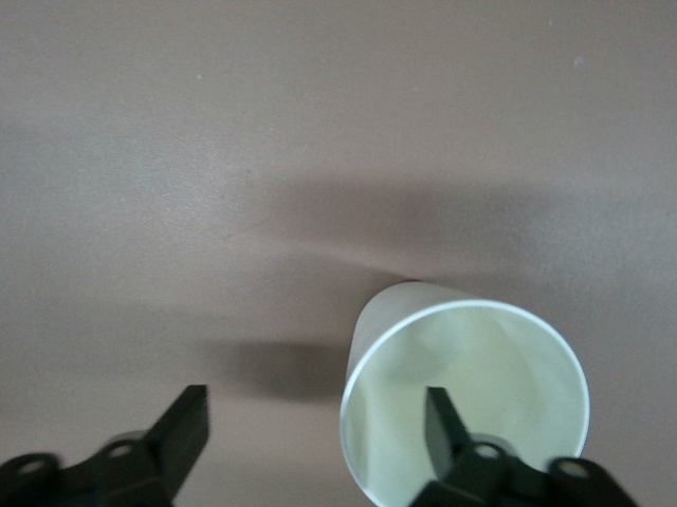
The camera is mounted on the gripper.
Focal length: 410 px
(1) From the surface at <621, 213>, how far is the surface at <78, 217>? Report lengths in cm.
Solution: 26.4
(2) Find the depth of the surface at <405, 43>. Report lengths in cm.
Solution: 18.9
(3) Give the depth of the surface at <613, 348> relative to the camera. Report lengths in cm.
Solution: 21.2
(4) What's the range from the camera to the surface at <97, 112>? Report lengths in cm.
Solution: 18.7
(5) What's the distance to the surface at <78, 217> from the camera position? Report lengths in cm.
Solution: 19.2
